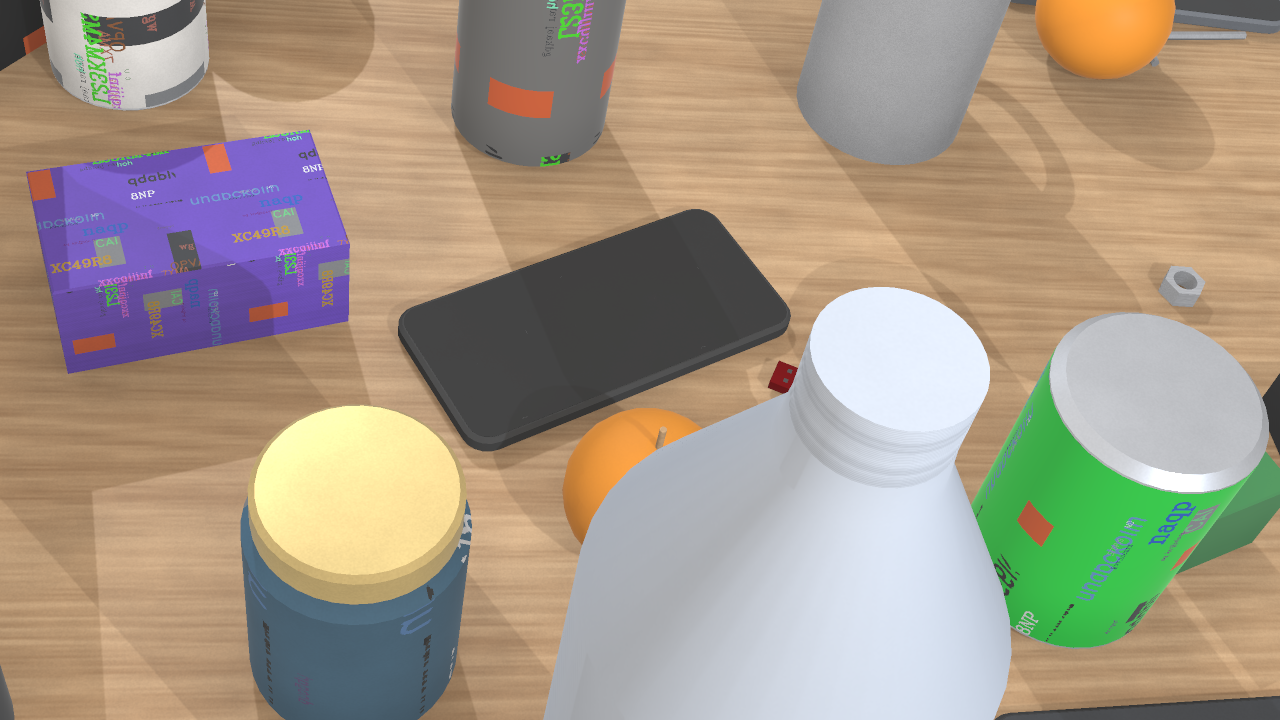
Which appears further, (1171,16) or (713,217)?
(1171,16)

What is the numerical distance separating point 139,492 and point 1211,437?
1.203 feet

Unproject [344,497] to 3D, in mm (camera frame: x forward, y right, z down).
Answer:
(487, -86, 40)

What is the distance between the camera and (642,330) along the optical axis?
0.665 metres

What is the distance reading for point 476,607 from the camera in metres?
0.586

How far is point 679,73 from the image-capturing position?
2.544 feet

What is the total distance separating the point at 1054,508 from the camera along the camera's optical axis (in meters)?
0.558

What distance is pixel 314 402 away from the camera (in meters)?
0.630

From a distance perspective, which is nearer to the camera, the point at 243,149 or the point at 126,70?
the point at 243,149

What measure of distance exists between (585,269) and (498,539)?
5.12 inches

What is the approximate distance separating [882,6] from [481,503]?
268mm

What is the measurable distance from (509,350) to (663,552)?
349mm

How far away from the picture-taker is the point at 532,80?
678mm

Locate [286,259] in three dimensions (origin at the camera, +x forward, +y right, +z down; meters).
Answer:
(0.615, -0.130, -0.037)

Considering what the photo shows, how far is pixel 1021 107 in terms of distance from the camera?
0.796m

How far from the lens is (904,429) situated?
10.34 inches

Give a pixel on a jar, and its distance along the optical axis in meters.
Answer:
(355, 565), 0.473 meters

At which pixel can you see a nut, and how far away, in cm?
(1184, 280), 73.4 cm

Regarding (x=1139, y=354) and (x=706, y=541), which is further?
(x=1139, y=354)
